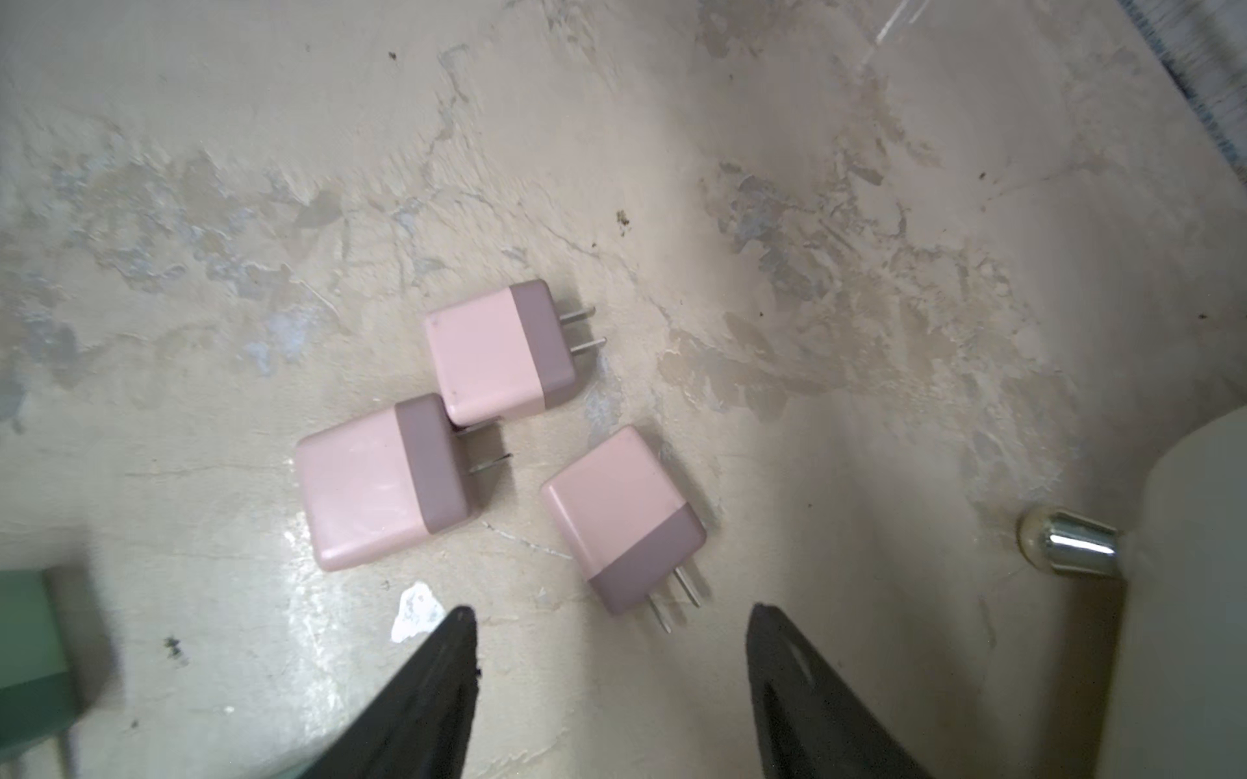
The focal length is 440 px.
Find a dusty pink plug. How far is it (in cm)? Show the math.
Position in the image: (630, 526)
Edge pixels: (582, 571), (685, 499)
Span in pixels = sqrt((685 - 582)**2 + (571 - 499)**2) = 126 px
True span ~ 4.0 cm
Distance from the camera = focal length * true span / span in pixels = 440 * 4.0 / 126 = 14.0 cm
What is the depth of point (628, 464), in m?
0.151
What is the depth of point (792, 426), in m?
0.190
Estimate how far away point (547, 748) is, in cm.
14.5
